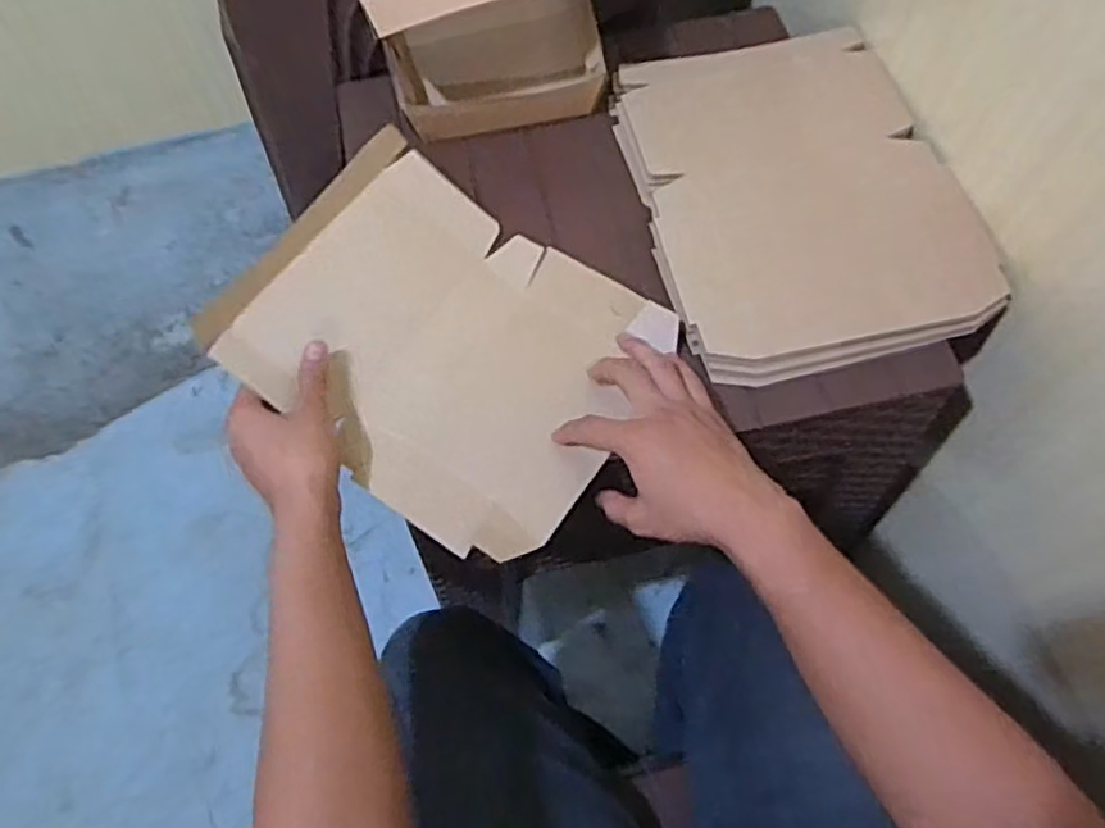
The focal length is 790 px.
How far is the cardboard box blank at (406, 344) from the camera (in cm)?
62.6
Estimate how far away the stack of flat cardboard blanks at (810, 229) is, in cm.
68.4
